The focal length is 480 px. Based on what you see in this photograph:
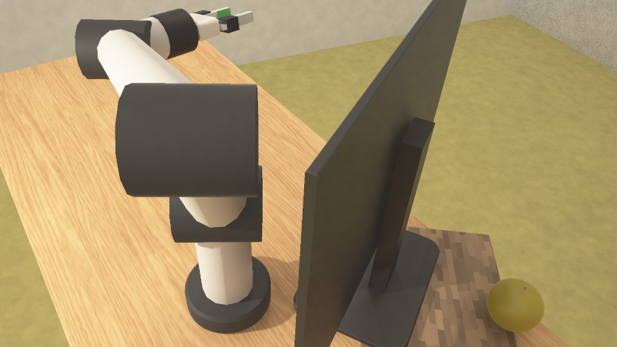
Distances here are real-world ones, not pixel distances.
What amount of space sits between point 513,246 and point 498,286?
4.900ft

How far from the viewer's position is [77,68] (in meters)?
1.146

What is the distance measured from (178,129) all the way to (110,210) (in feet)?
1.756

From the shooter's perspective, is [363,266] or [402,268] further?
[402,268]

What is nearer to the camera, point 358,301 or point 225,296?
point 225,296

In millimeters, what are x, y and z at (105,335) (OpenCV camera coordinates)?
(-273, 218, 638)

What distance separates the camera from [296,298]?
683 millimetres

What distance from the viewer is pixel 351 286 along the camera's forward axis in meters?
0.553

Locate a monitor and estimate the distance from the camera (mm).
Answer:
[375, 199], 502 mm

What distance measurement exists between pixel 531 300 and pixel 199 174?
1.641 ft

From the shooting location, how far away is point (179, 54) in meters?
0.802

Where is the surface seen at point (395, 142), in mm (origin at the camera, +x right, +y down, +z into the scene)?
(91, -32, 501)

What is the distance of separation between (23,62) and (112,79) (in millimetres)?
2330

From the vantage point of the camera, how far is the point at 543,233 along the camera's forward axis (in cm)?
208.8

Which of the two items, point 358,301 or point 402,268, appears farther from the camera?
point 402,268

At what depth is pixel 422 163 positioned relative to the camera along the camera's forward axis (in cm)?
58.1

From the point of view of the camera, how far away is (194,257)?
743 mm

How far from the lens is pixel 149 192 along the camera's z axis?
0.364 meters
